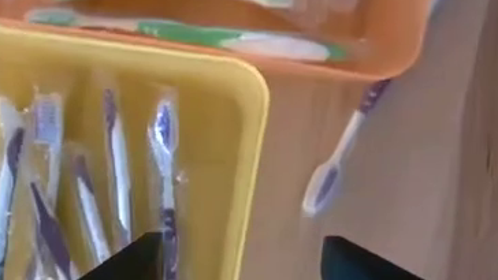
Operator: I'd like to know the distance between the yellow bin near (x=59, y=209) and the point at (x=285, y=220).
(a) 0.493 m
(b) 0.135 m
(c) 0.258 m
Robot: b
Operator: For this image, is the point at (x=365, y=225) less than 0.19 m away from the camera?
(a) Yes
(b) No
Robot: b
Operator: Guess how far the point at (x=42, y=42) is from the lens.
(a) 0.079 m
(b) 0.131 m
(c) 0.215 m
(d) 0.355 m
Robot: c
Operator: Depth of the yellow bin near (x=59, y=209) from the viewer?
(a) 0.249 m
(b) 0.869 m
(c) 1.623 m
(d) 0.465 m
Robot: a
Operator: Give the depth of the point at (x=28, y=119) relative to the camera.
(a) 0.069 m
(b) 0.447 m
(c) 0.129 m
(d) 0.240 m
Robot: d
